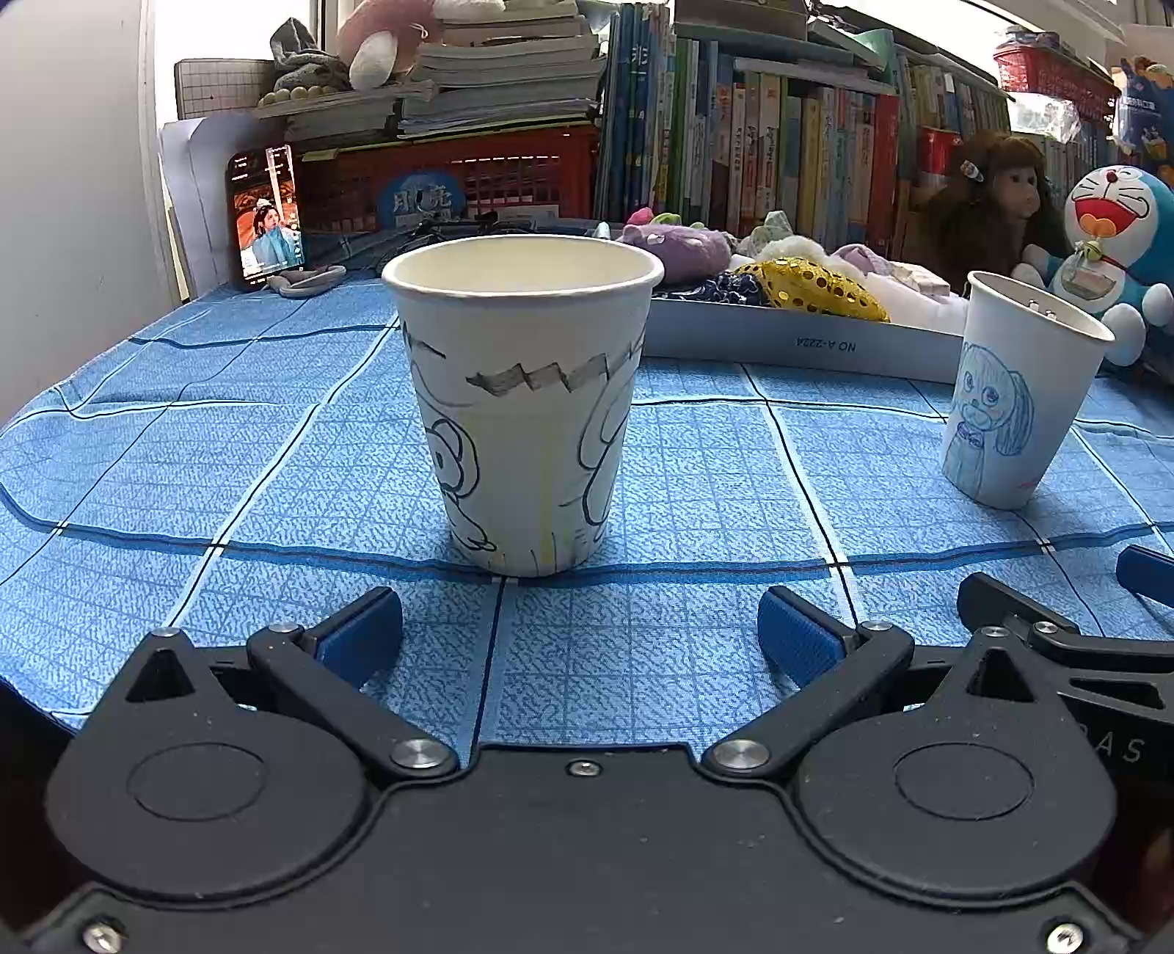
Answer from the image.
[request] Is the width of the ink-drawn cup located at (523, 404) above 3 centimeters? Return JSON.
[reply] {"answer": true}
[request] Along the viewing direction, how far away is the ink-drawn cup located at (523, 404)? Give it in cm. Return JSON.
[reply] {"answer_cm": 12.9}
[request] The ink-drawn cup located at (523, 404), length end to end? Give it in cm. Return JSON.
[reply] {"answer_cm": 10.7}
